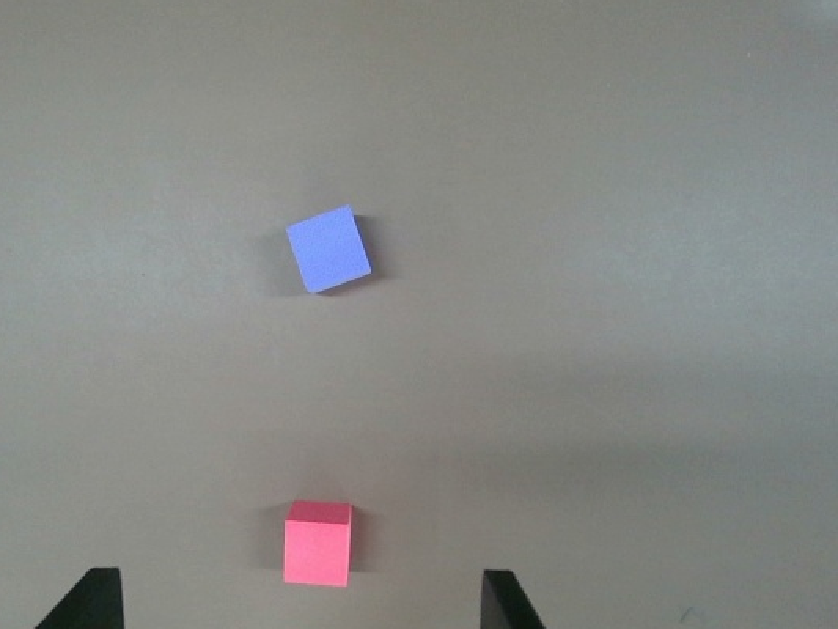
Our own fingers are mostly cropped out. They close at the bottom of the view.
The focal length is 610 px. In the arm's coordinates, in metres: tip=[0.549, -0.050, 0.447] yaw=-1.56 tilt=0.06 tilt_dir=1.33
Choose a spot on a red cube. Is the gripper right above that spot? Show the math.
Red cube: pixel (318, 543)
Going straight down, the gripper lands at: (355, 403)
Error right in the picture ≈ -0.035 m
Error up in the picture ≈ -0.126 m
Picture right, in the arm's axes = (cos(yaw), sin(yaw)) = (cos(-1.56), sin(-1.56)) = (0.011, -1.000)
Picture up, in the arm's axes = (-sin(yaw), cos(yaw)) = (1.000, 0.011)
Move = error right × picture right + error up × picture up = -0.035 × (0.011, -1.000) + (-0.126) × (1.000, 0.011) = (-0.126, 0.034) m
Target = tip + move = (0.549, -0.050) + (-0.126, 0.034) = (0.423, -0.016) m
Distance to move = √((-0.126)² + 0.034²) = 0.131 m
Lined up (within 0.02 m)? 0.131 ≥ 0.02, so no
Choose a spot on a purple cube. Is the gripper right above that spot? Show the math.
Purple cube: pixel (329, 249)
Going straight down, the gripper lands at: (355, 403)
Error right in the picture ≈ -0.017 m
Error up in the picture ≈ 0.145 m
Picture right, in the arm's axes = (cos(yaw), sin(yaw)) = (cos(-1.56), sin(-1.56)) = (0.011, -1.000)
Picture up, in the arm's axes = (-sin(yaw), cos(yaw)) = (1.000, 0.011)
Move = error right × picture right + error up × picture up = -0.017 × (0.011, -1.000) + 0.145 × (1.000, 0.011) = (0.145, 0.019) m
Target = tip + move = (0.549, -0.050) + (0.145, 0.019) = (0.694, -0.031) m
Distance to move = √(0.145² + 0.019²) = 0.146 m
Lined up (within 0.02 m)? 0.146 ≥ 0.02, so no
